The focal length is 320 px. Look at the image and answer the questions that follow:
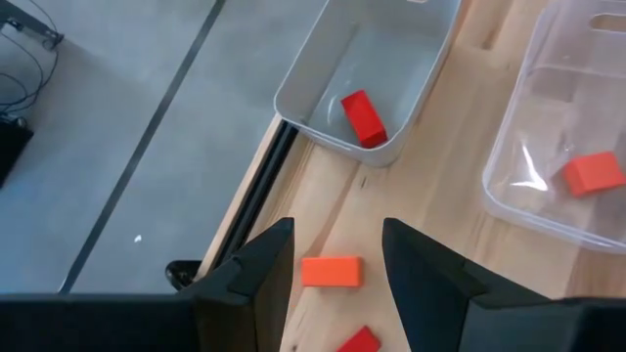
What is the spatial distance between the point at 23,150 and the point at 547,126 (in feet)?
9.121

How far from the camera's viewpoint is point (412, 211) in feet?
1.124

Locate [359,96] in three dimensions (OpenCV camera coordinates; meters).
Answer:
(0.051, -0.095, 0.364)

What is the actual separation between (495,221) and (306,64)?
0.263 metres

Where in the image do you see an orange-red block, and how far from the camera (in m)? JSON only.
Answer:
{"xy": [333, 271], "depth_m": 0.325}

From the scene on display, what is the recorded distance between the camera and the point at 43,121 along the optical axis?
2.072m

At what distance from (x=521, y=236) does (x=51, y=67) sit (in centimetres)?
290.8

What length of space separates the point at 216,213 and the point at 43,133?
1.520m

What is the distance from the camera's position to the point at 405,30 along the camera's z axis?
392 mm

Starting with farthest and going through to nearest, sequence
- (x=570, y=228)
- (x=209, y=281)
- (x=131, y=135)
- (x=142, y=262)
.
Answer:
(x=131, y=135)
(x=142, y=262)
(x=570, y=228)
(x=209, y=281)

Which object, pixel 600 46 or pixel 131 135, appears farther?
pixel 131 135

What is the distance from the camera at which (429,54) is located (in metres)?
0.380

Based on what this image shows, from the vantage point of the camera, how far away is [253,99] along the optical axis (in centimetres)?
152.3

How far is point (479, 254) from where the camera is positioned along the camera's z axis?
1.020 feet

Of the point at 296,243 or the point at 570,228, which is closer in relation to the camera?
the point at 570,228

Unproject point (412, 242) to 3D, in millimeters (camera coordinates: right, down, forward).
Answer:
(26, 17, 85)

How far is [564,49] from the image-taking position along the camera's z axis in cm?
33.5

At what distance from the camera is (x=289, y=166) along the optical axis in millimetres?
406
